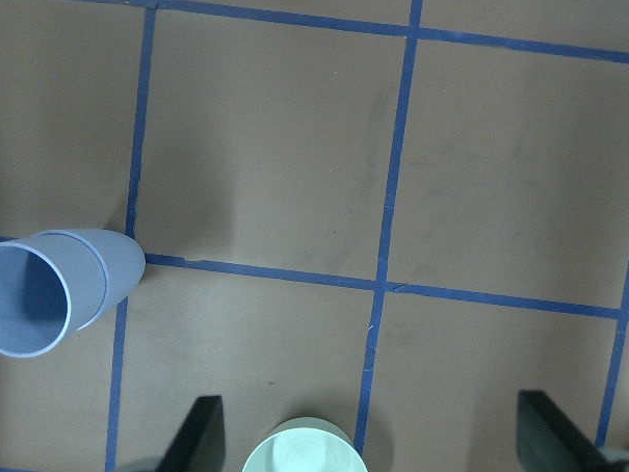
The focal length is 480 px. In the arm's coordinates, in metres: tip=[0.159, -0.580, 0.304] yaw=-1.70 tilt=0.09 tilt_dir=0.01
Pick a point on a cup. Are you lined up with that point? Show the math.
Cup: pixel (57, 260)
Spot straight below the gripper: (349, 281)
Offset right in the picture ≈ -0.193 m
Offset up in the picture ≈ 0.039 m
Picture right, in the arm's axes = (cos(yaw), sin(yaw)) = (cos(-1.70), sin(-1.70)) = (-0.129, -0.992)
Picture up, in the arm's axes = (-sin(yaw), cos(yaw)) = (0.992, -0.129)
Move = offset right * picture right + offset up * picture up = -0.193 * (-0.129, -0.992) + 0.039 * (0.992, -0.129) = (0.064, 0.186) m
New position = tip + move = (0.159, -0.580) + (0.064, 0.186) = (0.223, -0.394) m
Length of the move = sqrt(0.064^2 + 0.186^2) = 0.197 m
Lined up (within 0.02 m)? 0.197 >= 0.02, so no
